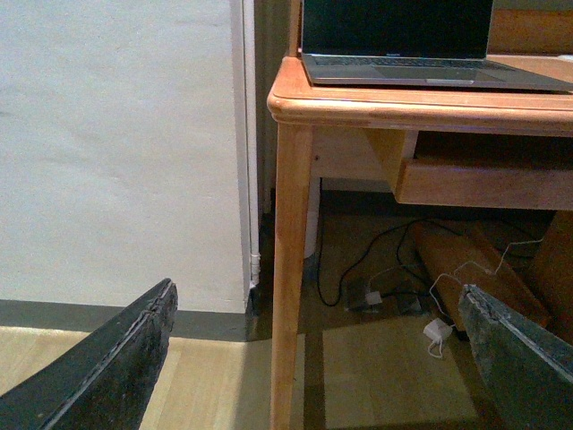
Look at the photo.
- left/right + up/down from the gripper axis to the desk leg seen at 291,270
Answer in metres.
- The gripper should go 0.001m to the left and 0.219m down.
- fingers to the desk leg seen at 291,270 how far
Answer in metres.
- I'd put it at 0.366m.
